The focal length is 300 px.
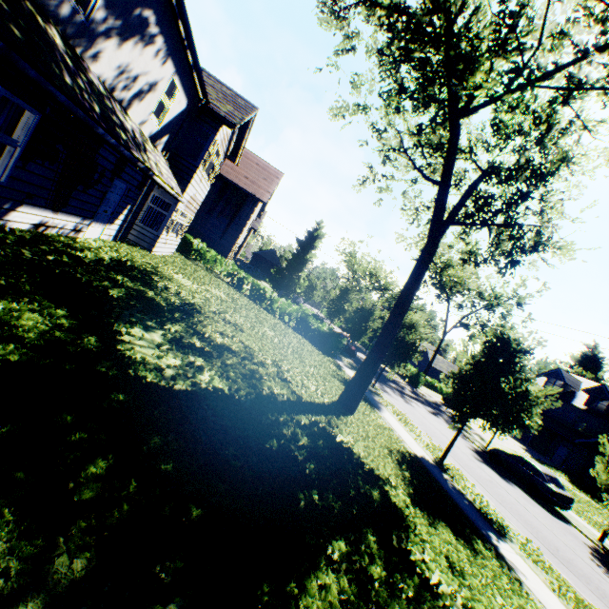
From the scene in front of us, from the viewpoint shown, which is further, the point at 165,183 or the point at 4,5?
the point at 165,183

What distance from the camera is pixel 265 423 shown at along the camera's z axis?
5.94 m

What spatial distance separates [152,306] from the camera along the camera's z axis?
7.77 meters

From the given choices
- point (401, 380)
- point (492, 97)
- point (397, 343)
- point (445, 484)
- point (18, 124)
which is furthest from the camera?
point (401, 380)

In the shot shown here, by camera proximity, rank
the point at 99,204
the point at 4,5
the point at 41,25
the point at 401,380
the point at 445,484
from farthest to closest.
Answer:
the point at 401,380 > the point at 445,484 > the point at 99,204 > the point at 41,25 > the point at 4,5

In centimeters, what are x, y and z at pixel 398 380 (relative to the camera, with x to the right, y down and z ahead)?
(1117, 901, 3628)

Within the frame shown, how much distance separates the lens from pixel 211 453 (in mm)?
4051

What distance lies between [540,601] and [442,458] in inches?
263

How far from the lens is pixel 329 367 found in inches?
749

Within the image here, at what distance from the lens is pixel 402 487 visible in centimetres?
830

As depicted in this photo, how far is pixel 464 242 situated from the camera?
14.4 metres

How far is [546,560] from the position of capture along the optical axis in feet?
32.3

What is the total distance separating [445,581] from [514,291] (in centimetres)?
4798

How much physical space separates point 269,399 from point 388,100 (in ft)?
53.0

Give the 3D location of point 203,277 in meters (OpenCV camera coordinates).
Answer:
(-5.86, -1.57, 17.61)

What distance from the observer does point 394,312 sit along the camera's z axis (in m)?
11.9

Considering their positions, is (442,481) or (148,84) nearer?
(148,84)

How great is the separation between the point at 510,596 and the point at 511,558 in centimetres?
269

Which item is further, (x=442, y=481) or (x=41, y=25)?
(x=442, y=481)

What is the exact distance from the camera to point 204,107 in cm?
1245

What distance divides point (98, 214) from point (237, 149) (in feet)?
31.8

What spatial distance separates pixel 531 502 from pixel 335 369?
1251 centimetres

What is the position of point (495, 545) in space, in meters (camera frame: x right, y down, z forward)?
(5.55, 7.01, 8.85)
